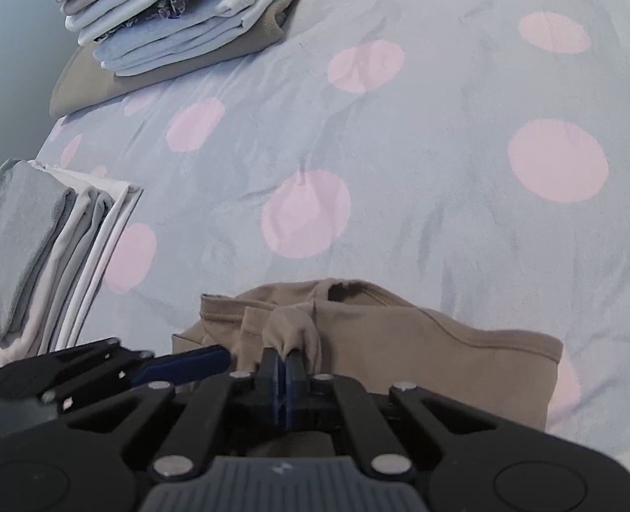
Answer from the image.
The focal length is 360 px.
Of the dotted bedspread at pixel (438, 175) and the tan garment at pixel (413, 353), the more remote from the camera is the dotted bedspread.
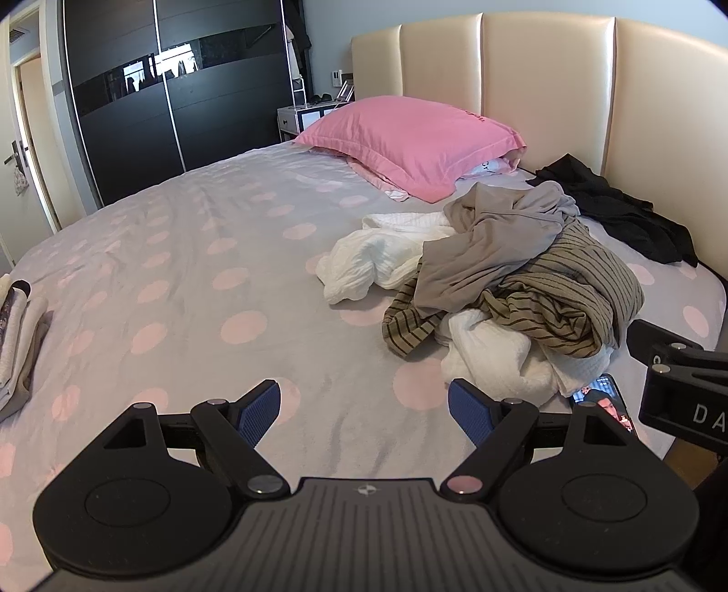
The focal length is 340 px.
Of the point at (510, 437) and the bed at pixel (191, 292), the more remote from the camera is the bed at pixel (191, 292).
